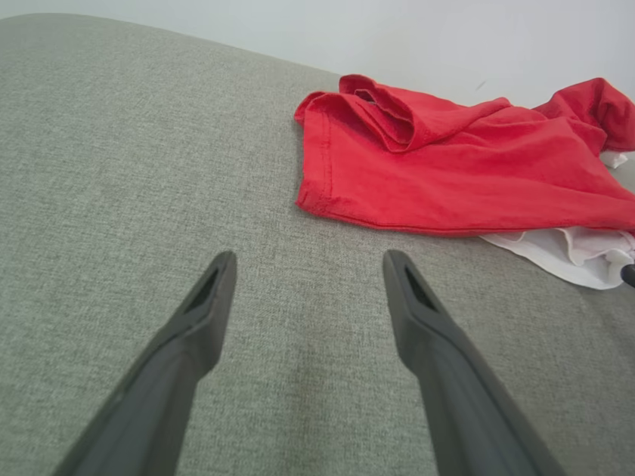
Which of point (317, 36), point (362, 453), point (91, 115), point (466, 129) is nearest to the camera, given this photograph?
point (362, 453)

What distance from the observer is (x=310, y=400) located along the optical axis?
0.455ft

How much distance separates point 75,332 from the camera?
0.13 meters

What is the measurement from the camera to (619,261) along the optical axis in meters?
0.22

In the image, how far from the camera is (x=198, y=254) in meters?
0.17

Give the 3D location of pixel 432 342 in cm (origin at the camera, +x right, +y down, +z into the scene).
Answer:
(2.3, 2.1, 7.4)

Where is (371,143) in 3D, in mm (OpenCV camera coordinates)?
(36, -64, 249)

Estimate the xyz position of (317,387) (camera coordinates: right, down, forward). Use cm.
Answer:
(0.0, 6.0, 14.2)

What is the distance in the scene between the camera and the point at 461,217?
0.689 ft

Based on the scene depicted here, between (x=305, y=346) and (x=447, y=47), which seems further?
(x=447, y=47)

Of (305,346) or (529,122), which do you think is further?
(529,122)

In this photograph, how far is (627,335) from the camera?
0.657ft

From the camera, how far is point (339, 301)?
0.551 ft

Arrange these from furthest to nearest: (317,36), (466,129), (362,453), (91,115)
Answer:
1. (317,36)
2. (466,129)
3. (91,115)
4. (362,453)

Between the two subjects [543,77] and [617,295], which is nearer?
[617,295]

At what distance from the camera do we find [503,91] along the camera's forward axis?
0.60m

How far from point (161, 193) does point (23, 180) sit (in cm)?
6.5

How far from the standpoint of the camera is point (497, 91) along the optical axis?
0.60 meters

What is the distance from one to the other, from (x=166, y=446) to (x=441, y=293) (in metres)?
0.15

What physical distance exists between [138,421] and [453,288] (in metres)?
0.17

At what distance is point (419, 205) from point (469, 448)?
17.0 cm

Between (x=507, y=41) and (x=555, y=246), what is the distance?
465mm

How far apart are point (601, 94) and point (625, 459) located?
0.35 m
